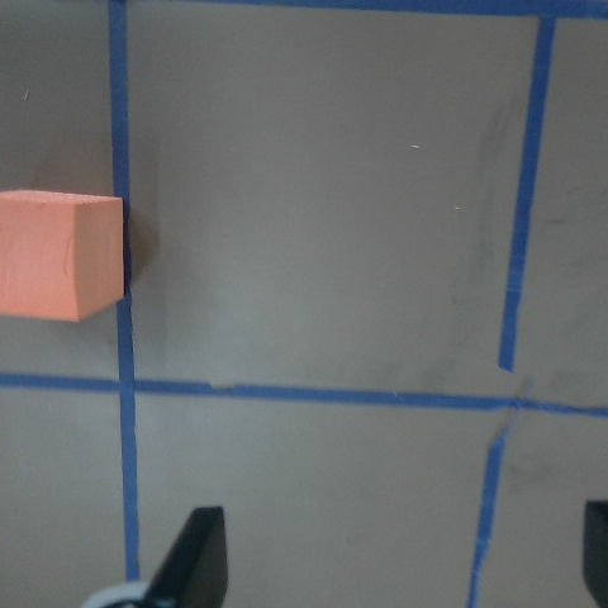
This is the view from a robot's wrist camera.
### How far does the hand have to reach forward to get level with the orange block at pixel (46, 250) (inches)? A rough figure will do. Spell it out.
Six inches.

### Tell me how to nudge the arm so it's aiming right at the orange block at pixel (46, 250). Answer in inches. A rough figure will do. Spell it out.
Left: seven inches / up: three inches.

